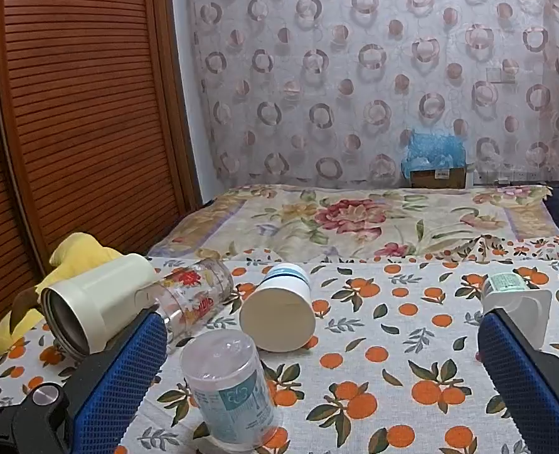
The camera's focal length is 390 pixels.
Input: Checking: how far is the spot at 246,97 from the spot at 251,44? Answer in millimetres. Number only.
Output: 333
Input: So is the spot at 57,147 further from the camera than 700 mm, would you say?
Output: Yes
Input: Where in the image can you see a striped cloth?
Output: No striped cloth visible
